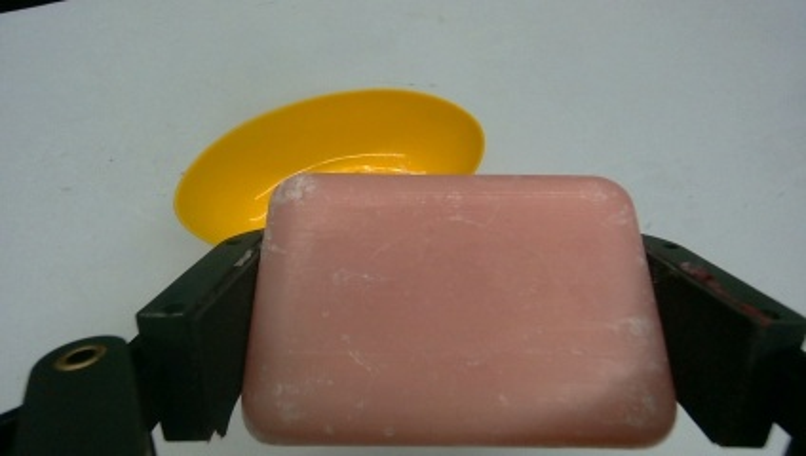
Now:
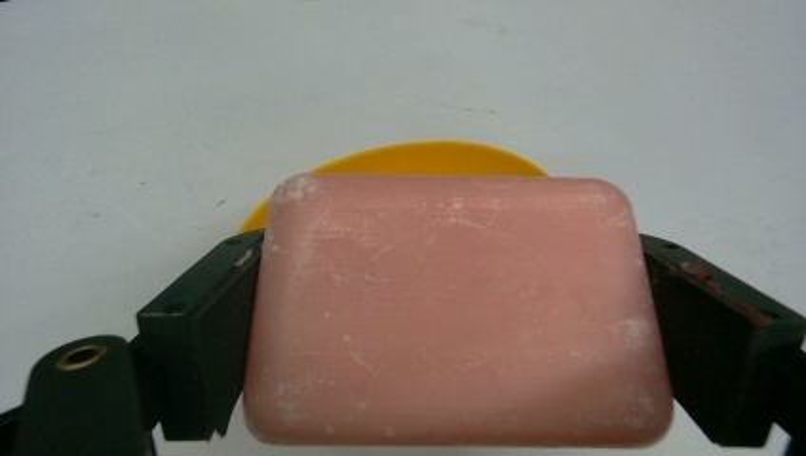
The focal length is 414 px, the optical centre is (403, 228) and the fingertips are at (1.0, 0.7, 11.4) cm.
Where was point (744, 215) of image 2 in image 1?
[663, 158]
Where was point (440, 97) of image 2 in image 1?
[384, 76]
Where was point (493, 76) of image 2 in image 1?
[433, 57]
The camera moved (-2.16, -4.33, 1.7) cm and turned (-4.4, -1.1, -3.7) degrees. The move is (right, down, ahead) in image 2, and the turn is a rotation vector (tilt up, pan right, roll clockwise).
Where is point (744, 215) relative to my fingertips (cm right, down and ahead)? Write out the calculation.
Match in image 1: (663, 158)
Lens distortion: small
Corrected for the turn = (663, 158) rotated by (4.4, 1.1, 3.7) degrees = (683, 142)
Shift in y = 142 - 215 = -73 px
Pixels from centre = 142 - 228 = -86 px
Depth = (focal length × move down - pixels from centre × move ahead) / shift = (414 × (-4.33) - (-86) × 1.7) / (-73) = (-1792.62 - (-146.2)) / (-73) = -1646.42 / (-73) = 22.6 cm
Right of the camera ≈ 18.9 cm
Down from the camera ≈ -0.7 cm
From the fingertips = (right, down, depth) - fingertips = (18.9, -0.7, 22.6) - (1.0, 0.7, 11.4) = (17.9, -1.4, 11.2) cm
Between the fingers? no
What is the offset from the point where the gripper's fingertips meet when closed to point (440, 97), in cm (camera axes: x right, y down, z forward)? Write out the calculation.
Match in image 1: (384, 76)
Lens distortion: small
Corrected for the turn = (384, 76) rotated by (4.4, 1.1, 3.7) degrees = (403, 38)
Shift in y = 38 - 97 = -59 px
Pixels from centre = 38 - 228 = -190 px
Depth = (focal length × move down - pixels from centre × move ahead) / shift = (414 × (-4.33) - (-190) × 1.7) / (-59) = (-1792.62 - (-323)) / (-59) = -1469.62 / (-59) = 24.9 cm
Right of the camera = (x - centre x) × depth / focal length = (440 - 403) × 24.9 / 414 = 2.2 cm
Down from the camera = (y - centre y) × depth / focal length = (97 - 228) × 24.9 / 414 = -7.9 cm
From the fingertips = (right, down, depth) - fingertips = (2.2, -7.9, 24.9) - (1.0, 0.7, 11.4) = (1.2, -8.6, 13.5) cm
Between the fingers? no
